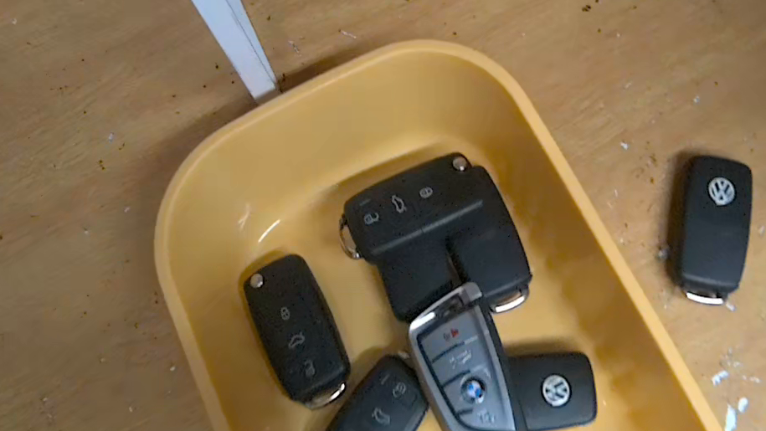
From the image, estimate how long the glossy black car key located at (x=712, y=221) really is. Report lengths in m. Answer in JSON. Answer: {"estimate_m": 0.068}
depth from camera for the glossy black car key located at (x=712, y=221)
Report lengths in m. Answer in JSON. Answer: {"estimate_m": 0.272}
